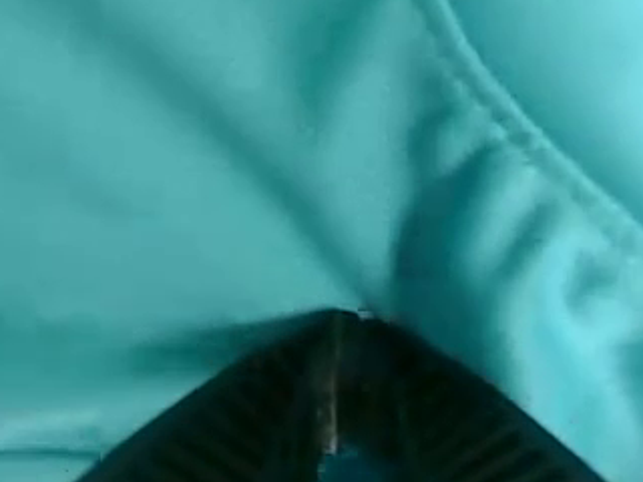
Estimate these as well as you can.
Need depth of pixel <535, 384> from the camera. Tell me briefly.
Depth: 0.119 meters.
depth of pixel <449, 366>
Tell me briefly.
The depth is 0.116 meters.
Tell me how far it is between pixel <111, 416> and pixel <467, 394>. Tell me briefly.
It's about 0.049 meters.
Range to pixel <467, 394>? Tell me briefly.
The camera is 0.110 meters from pixel <467, 394>.
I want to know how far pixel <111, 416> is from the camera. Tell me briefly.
Pixel <111, 416> sits about 0.126 meters away.
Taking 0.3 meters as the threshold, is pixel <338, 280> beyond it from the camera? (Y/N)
N
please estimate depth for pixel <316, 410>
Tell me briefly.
Somewhere near 0.117 meters.
